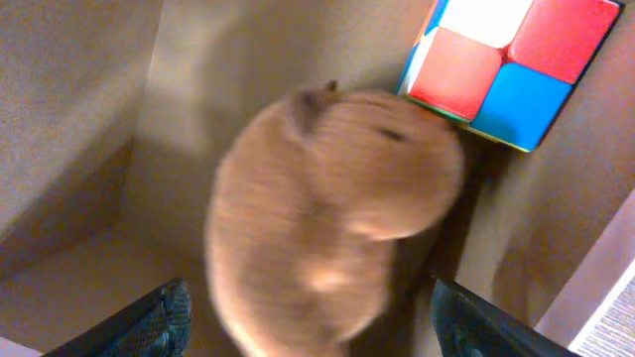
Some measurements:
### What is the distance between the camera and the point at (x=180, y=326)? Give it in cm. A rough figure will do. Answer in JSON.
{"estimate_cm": 9}

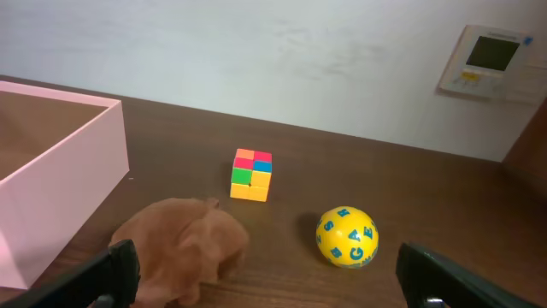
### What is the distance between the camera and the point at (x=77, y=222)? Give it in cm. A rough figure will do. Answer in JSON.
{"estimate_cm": 28}

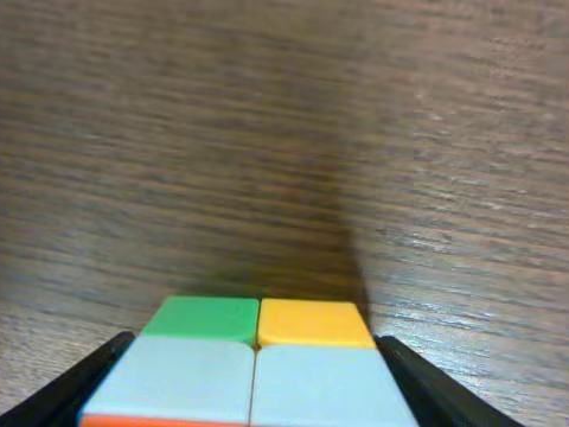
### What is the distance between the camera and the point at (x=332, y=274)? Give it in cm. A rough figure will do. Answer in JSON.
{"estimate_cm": 10}

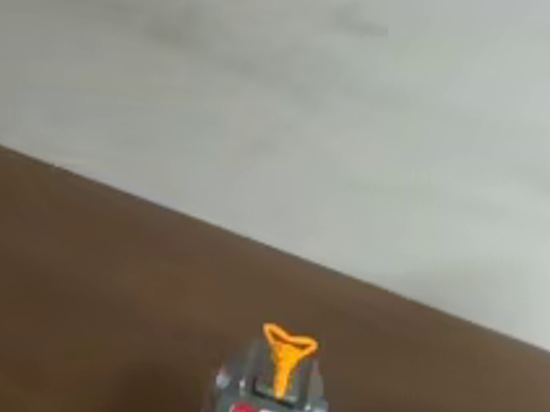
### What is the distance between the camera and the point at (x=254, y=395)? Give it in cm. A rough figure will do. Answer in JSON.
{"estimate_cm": 32}

